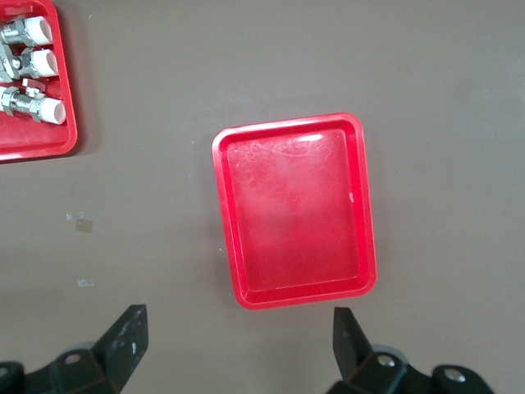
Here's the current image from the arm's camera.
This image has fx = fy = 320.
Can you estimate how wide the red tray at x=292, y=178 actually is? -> Something like 26 centimeters.
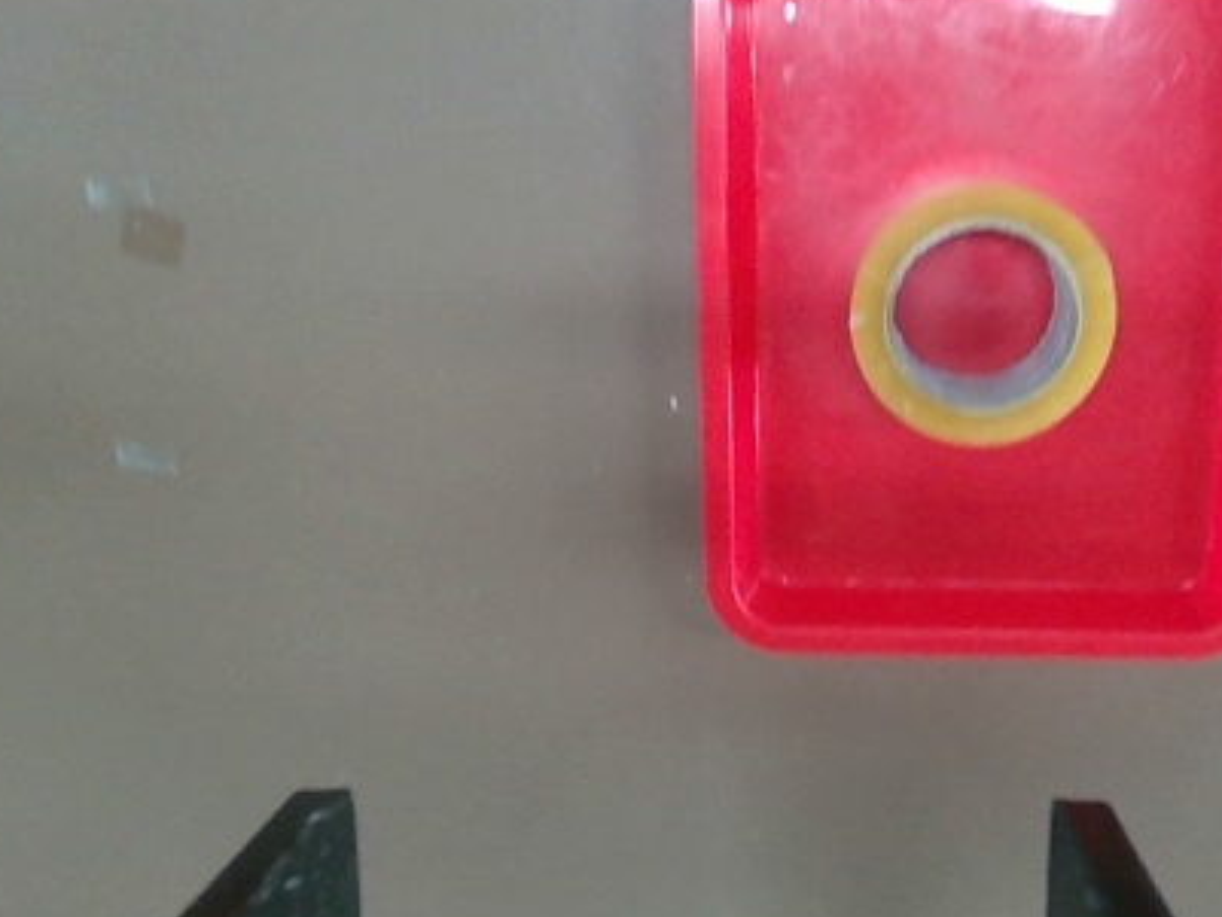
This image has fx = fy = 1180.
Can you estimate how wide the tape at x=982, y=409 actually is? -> Something like 11 centimeters.
